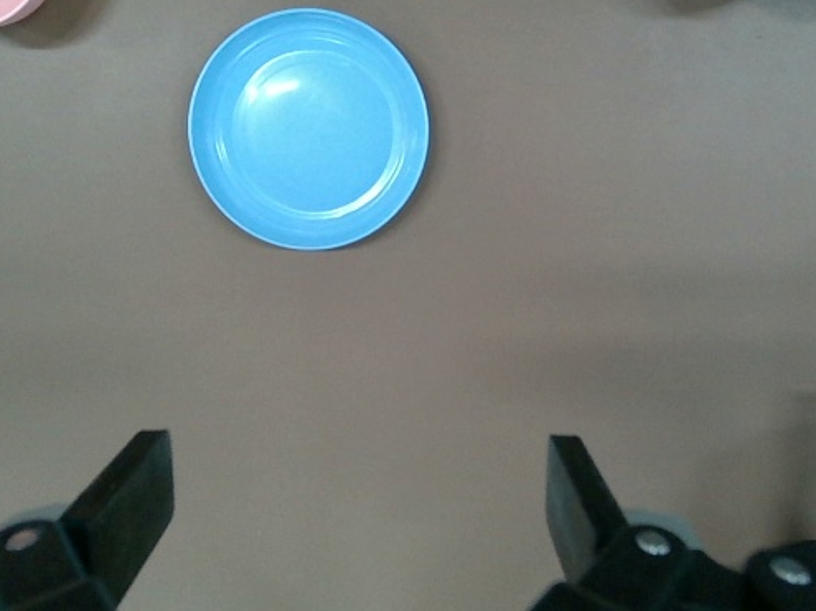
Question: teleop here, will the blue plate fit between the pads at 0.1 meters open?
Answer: nope

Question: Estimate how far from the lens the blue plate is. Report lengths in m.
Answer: around 0.540 meters

